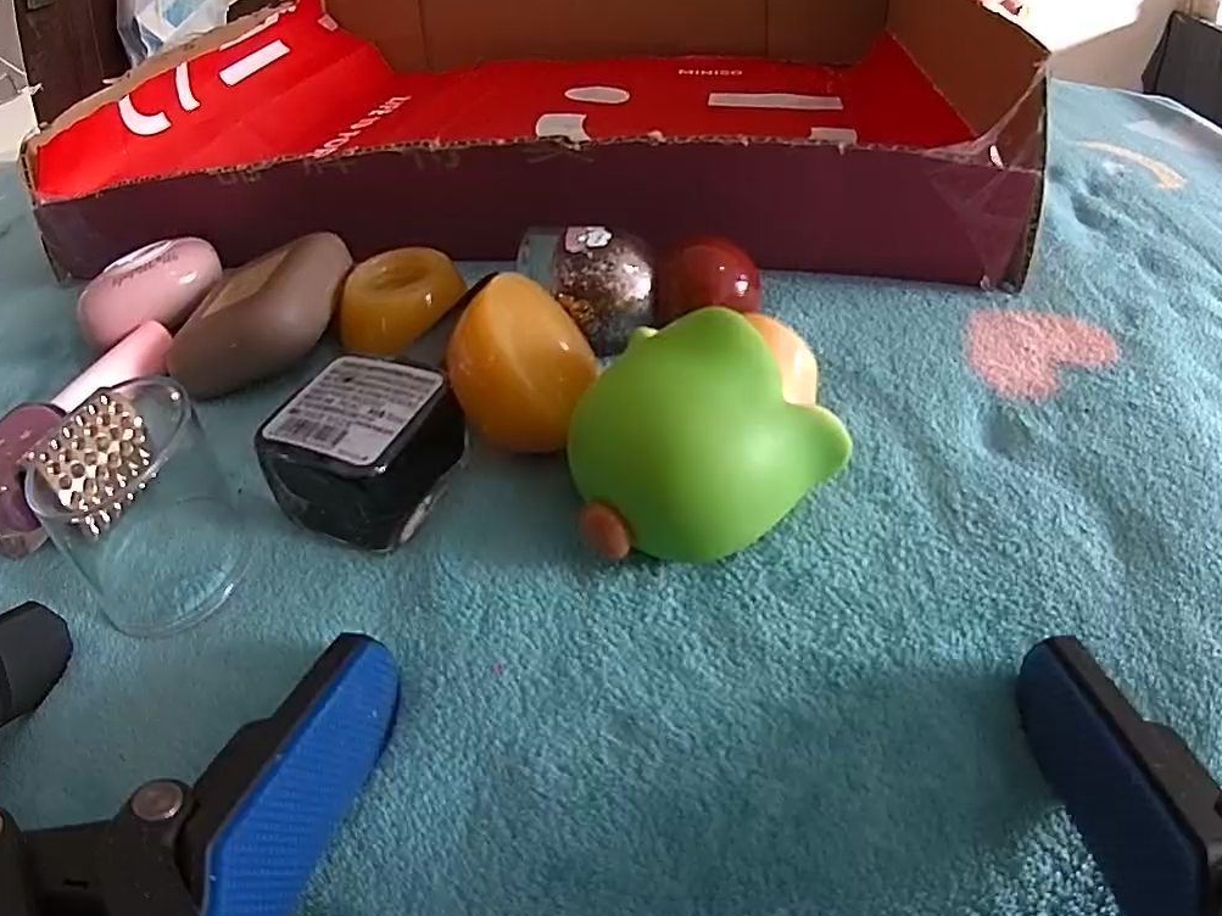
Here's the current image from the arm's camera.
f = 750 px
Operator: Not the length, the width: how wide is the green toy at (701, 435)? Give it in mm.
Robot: 46 mm
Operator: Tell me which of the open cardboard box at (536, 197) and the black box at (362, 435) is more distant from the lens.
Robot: The open cardboard box
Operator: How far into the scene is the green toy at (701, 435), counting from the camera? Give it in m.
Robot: 0.115 m
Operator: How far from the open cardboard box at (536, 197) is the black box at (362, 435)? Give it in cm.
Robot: 9.1 cm
